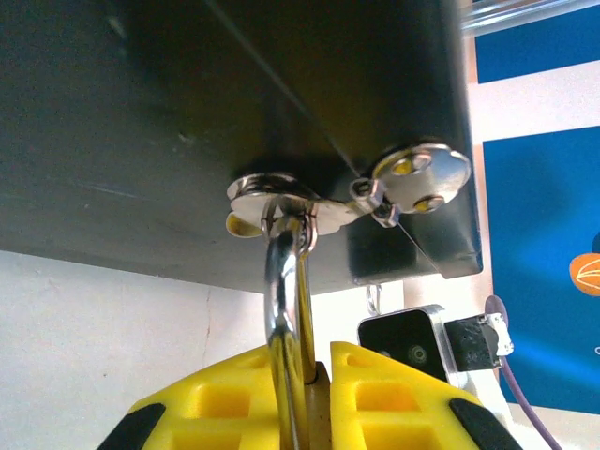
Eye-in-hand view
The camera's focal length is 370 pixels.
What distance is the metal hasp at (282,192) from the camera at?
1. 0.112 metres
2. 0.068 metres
2
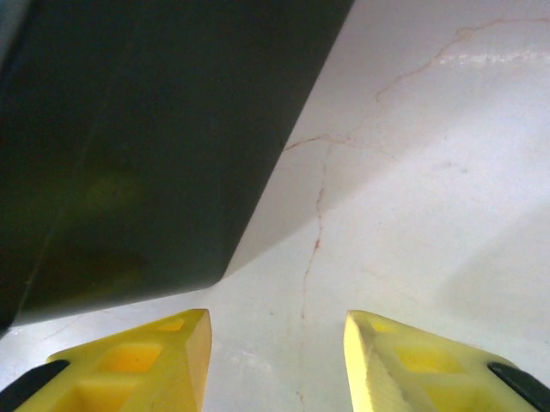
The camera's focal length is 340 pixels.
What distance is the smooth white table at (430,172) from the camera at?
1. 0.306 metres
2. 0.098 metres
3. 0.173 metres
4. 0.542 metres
2
